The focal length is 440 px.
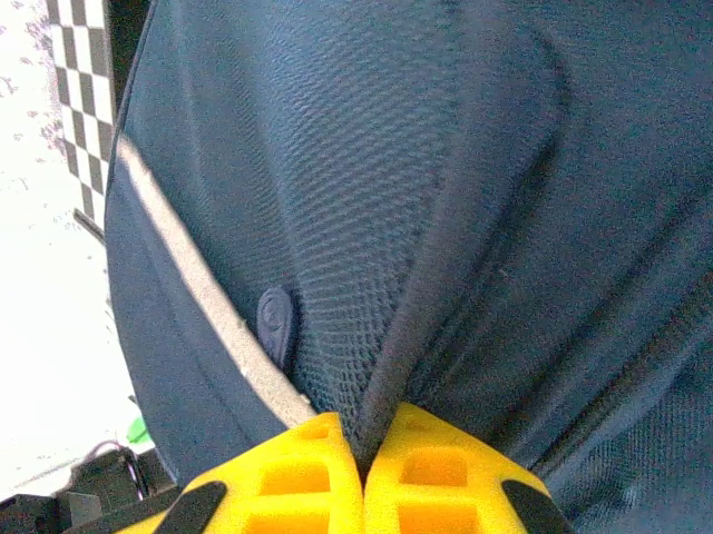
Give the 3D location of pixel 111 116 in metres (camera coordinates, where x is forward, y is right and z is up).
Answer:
(0.392, -0.225, 0.137)

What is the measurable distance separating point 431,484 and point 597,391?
4.9 cm

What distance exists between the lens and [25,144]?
1.744 ft

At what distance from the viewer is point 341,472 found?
6.6 cm

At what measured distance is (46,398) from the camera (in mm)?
679

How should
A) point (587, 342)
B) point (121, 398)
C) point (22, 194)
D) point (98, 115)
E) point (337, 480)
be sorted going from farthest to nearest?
point (121, 398), point (22, 194), point (98, 115), point (587, 342), point (337, 480)

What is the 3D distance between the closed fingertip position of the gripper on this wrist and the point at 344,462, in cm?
2.6

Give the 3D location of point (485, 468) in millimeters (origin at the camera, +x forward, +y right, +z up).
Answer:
(66, 19, -31)

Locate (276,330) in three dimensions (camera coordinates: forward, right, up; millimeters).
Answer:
(108, -20, -16)

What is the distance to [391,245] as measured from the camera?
0.253 feet

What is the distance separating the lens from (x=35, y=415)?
2.218 feet

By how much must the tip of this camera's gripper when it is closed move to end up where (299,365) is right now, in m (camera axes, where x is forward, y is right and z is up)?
(0.013, -0.016, 0.011)

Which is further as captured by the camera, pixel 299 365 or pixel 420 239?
pixel 299 365

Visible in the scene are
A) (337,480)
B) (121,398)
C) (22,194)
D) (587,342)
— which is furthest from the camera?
(121,398)

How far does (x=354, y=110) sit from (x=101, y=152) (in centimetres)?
44.3

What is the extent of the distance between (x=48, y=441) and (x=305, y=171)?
2.808ft

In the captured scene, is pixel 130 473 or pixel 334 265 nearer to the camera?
pixel 334 265

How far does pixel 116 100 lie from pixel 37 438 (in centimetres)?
60.8

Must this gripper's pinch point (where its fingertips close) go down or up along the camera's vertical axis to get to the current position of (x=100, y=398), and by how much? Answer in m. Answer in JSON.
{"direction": "down", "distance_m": 0.193}

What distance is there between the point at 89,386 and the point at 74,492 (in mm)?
364

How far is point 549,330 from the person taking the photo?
0.306ft

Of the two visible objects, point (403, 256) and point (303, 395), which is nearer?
point (403, 256)

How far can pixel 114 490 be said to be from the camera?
0.415m

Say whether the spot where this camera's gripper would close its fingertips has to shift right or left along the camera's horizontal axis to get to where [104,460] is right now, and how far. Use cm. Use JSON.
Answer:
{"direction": "left", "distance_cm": 25.5}

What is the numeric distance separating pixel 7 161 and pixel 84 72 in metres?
0.204

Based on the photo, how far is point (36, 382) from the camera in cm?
65.7

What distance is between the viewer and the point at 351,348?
8.2cm
